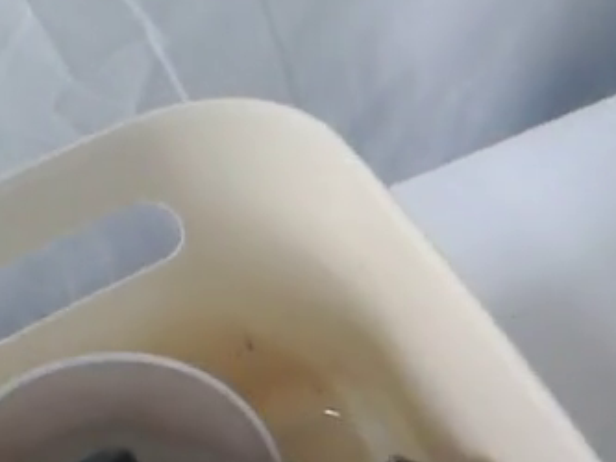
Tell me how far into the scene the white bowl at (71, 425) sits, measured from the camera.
27.3 cm
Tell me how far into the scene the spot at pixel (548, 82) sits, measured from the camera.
50.4 cm
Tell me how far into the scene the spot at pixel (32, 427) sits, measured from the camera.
26.5 cm
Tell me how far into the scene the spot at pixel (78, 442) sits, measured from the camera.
27.4 cm
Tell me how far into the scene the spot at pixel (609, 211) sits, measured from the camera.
41.1 cm
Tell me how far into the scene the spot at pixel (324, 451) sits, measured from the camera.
33.3 cm
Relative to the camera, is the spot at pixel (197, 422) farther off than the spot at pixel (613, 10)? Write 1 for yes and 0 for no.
0
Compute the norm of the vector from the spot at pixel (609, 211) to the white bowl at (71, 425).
25.8 cm
